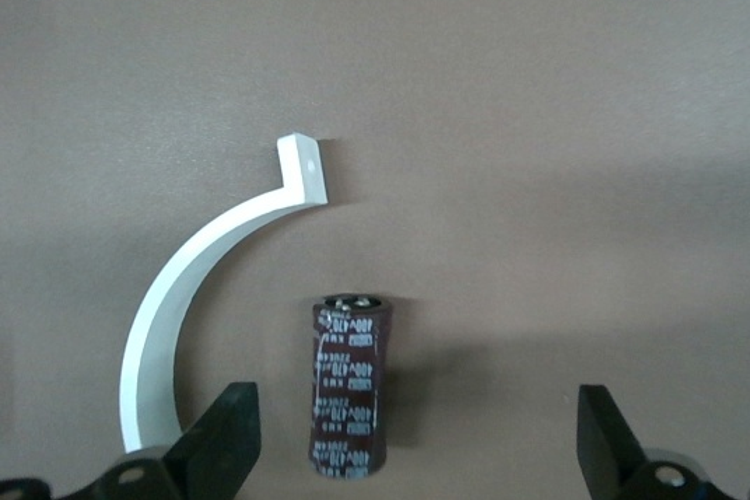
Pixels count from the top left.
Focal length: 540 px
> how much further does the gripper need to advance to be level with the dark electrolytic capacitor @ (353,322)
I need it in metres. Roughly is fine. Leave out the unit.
0.03
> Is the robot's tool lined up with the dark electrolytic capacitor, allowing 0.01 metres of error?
No.
